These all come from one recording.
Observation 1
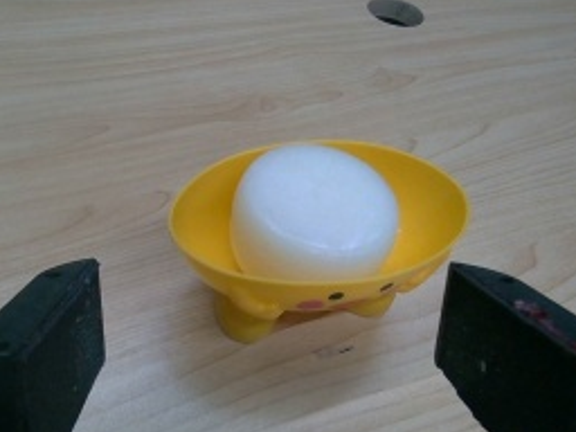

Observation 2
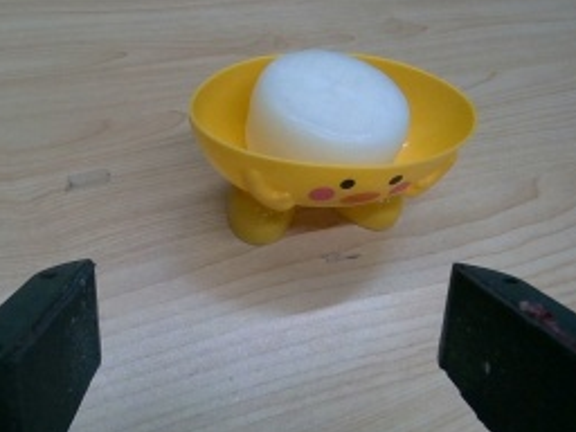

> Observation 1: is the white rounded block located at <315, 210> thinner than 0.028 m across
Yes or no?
no
